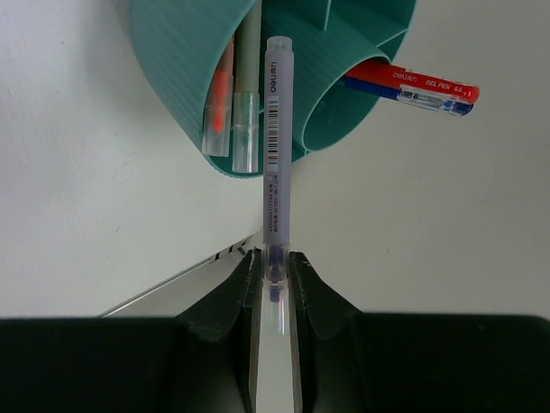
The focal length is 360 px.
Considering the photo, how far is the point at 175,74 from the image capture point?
0.158m

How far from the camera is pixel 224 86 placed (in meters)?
0.159

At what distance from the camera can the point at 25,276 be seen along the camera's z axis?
1.017 ft

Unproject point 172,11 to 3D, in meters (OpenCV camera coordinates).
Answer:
(-0.043, -0.083, 0.149)

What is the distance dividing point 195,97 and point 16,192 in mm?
170

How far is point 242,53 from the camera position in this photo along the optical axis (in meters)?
0.159

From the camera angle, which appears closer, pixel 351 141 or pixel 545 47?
pixel 545 47

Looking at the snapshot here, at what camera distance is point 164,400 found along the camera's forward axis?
0.112 feet

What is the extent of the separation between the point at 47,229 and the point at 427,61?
0.353 meters

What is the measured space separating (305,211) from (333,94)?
0.311m

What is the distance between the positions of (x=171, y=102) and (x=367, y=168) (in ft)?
0.905

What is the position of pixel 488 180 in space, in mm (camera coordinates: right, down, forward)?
(186, -22, 307)

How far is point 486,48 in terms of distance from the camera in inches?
10.83

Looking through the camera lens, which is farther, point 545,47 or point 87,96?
point 545,47

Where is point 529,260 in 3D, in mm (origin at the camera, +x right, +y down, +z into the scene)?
(219, 46, 302)

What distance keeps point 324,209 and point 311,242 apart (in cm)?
6.7

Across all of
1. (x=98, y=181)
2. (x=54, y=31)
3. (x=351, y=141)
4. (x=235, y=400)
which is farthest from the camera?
(x=351, y=141)

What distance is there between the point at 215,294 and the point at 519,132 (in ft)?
0.949

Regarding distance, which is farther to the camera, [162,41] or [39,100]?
[39,100]

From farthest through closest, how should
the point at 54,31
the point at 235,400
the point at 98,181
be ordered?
the point at 98,181 > the point at 54,31 > the point at 235,400

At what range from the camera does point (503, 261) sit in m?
0.320

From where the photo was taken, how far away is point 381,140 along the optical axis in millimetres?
377

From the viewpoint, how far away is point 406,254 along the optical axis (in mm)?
403
